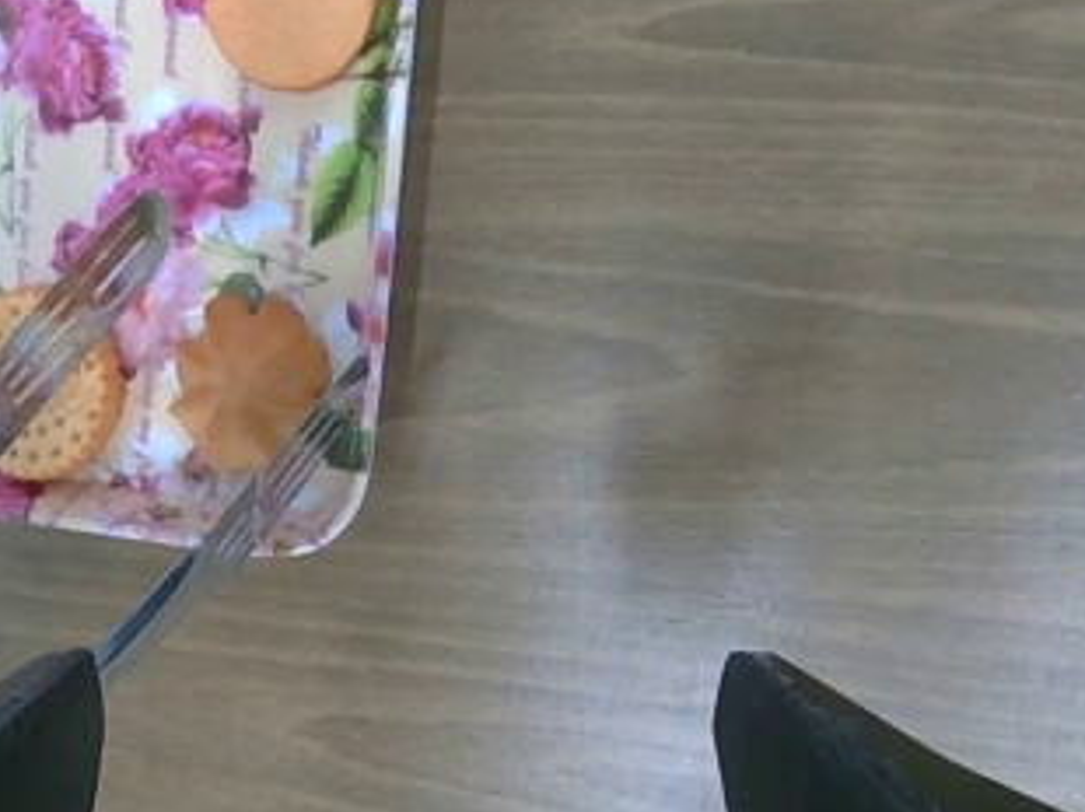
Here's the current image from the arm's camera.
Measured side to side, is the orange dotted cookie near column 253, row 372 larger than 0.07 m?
No

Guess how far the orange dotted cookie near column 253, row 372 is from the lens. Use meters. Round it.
0.32

